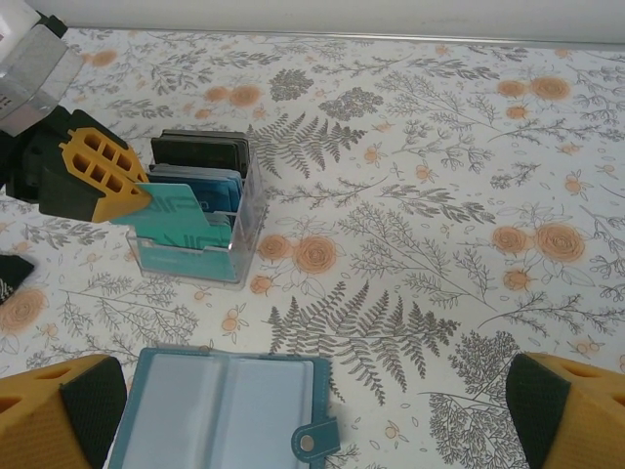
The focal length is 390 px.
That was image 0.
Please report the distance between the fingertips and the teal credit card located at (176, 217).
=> Distance from the claw tips to the teal credit card located at (176, 217) is estimated at 255 millimeters.
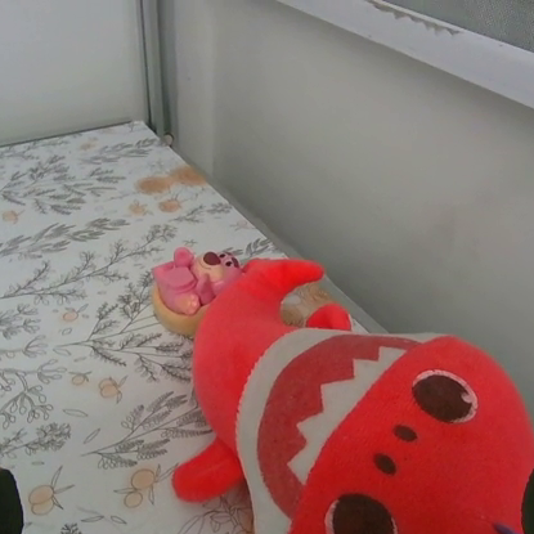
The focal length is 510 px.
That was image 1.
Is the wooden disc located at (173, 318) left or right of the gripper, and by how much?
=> To line the gripper up with the wooden disc located at (173, 318), it needs to move 61 millimeters to the left.
